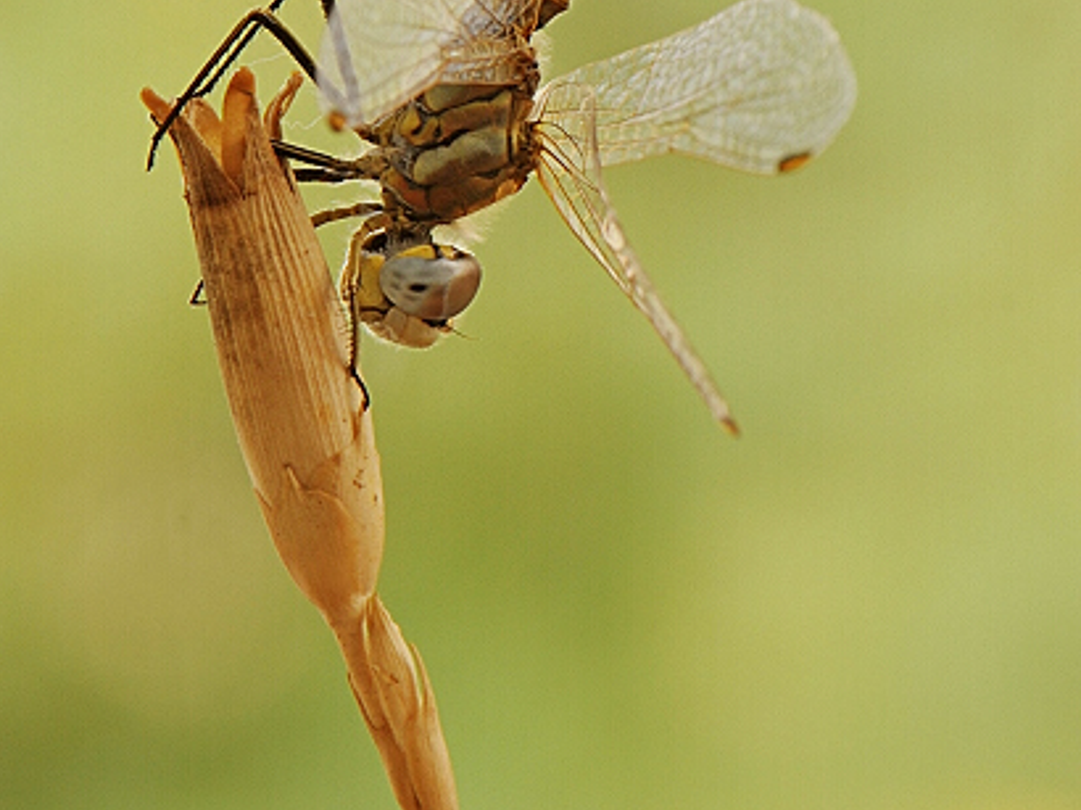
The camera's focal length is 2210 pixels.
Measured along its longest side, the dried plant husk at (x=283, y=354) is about 2cm.
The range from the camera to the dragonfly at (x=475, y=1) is 10cm.
